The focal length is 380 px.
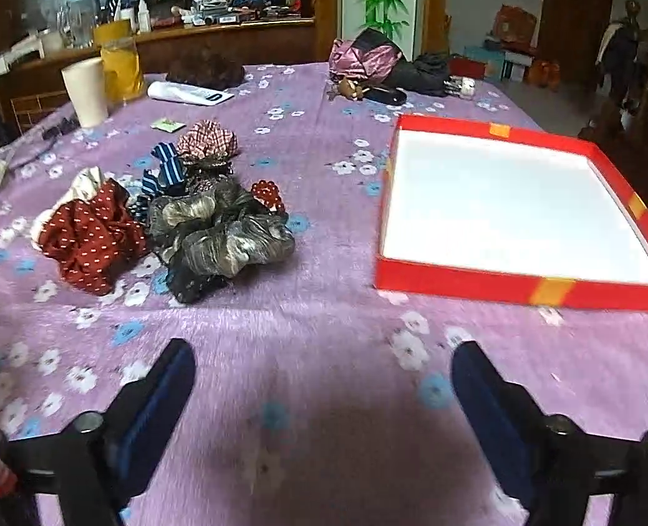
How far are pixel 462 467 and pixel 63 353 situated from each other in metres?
0.25

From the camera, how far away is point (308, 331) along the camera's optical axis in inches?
9.07

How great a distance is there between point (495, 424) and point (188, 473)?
15.1 cm

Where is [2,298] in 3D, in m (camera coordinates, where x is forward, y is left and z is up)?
(0.238, 0.271, -0.035)

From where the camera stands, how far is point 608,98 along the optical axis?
2.13 metres

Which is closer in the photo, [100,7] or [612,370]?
[612,370]

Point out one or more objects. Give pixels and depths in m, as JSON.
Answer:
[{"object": "scrunchie", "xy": [221, 231], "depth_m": 0.225}, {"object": "red tray", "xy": [530, 288], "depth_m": 0.226}]

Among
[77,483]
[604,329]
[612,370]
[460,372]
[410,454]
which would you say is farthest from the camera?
[604,329]

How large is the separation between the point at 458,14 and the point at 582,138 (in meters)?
2.06

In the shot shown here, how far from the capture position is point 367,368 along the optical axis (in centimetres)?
21.1

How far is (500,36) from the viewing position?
3.36 m

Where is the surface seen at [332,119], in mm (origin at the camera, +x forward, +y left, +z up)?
(485, -11, 191)

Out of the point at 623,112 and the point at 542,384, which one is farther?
the point at 623,112

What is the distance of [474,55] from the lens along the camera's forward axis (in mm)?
3305

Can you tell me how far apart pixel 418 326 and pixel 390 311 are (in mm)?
21

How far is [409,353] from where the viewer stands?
217 mm

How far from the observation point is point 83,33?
2.497ft

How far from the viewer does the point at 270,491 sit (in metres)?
0.16
